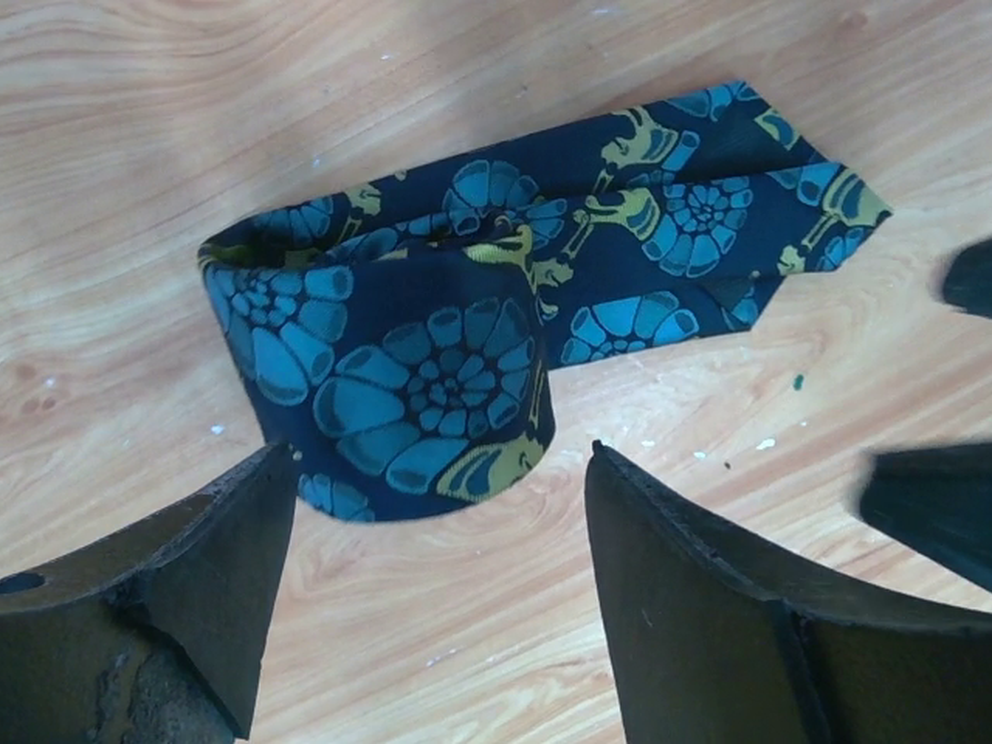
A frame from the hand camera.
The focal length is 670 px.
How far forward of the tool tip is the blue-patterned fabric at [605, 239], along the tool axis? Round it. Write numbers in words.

eight centimetres

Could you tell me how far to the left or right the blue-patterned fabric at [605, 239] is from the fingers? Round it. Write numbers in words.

right: five centimetres

